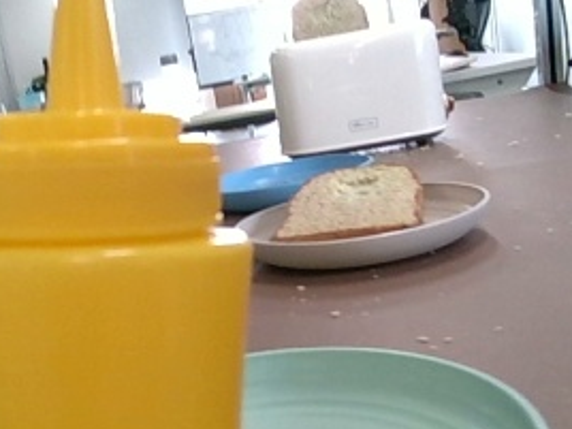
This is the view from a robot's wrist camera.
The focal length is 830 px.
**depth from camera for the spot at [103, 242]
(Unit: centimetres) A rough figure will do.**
9 cm

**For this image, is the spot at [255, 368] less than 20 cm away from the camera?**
no

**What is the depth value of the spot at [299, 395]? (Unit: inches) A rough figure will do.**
14 in

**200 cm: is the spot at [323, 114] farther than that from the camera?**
no

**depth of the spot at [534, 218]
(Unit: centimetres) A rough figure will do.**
66 cm

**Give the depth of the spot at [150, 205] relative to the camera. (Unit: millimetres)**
91 mm

